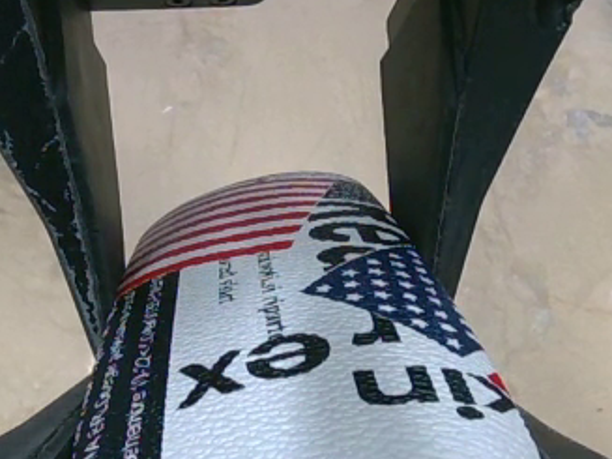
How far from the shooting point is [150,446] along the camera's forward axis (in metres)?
0.087

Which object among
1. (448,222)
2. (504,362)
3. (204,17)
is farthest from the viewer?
(204,17)

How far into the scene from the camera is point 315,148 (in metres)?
0.496

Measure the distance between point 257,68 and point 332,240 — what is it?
42.8 centimetres

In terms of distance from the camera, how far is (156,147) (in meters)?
0.498

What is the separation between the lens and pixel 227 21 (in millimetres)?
569

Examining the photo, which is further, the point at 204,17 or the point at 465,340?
the point at 204,17

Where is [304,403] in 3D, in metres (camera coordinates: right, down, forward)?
(0.000, 0.021, 0.088)

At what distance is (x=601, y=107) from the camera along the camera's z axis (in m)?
0.516

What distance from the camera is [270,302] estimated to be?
111 mm

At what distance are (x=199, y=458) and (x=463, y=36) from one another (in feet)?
0.251

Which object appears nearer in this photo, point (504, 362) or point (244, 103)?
point (504, 362)

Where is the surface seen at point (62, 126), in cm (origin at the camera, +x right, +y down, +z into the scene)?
(-3.9, -1.6, 12.0)

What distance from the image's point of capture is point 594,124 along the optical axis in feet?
1.664

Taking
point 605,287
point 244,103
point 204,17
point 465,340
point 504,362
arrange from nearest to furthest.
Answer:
point 465,340
point 504,362
point 605,287
point 244,103
point 204,17

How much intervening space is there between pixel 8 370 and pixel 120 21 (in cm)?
28.9

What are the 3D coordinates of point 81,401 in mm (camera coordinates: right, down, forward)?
(-37, 28, 119)

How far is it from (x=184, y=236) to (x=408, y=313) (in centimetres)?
5.5

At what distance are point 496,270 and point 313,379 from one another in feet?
1.205

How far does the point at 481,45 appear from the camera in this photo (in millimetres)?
117

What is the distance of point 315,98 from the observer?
0.522 meters

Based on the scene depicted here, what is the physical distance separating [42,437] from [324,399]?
0.043 meters
